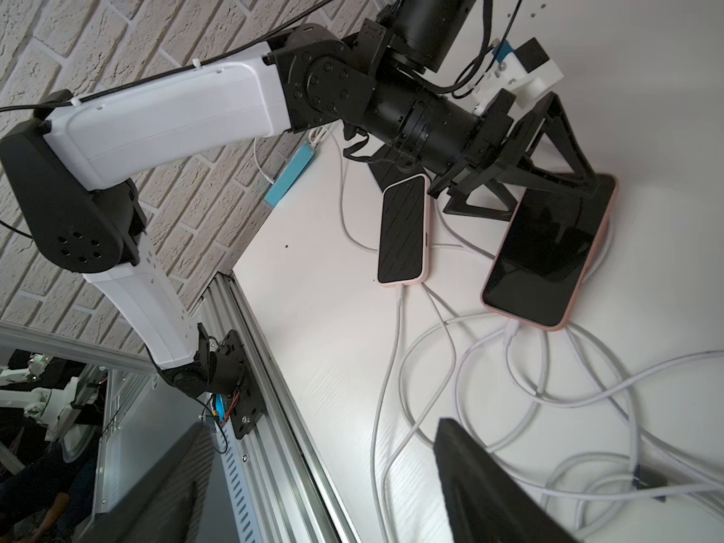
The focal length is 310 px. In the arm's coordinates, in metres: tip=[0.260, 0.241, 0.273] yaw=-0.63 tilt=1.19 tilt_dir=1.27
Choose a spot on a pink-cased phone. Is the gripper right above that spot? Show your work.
Pink-cased phone: pixel (604, 225)
Spot straight below the gripper: (521, 476)
Error right in the picture ≈ 0.132 m
Error up in the picture ≈ 0.183 m
Picture right, in the arm's axes = (cos(yaw), sin(yaw)) = (cos(-0.63), sin(-0.63)) = (0.808, -0.589)
Picture up, in the arm's axes = (-sin(yaw), cos(yaw)) = (0.589, 0.808)
Move = error right * picture right + error up * picture up = 0.132 * (0.808, -0.589) + 0.183 * (0.589, 0.808) = (0.214, 0.070) m
Target = tip + move = (0.260, 0.241) + (0.214, 0.070) = (0.474, 0.311) m
Distance to move = sqrt(0.214^2 + 0.070^2) = 0.225 m
Lined up (within 0.02 m)? 0.225 >= 0.02, so no
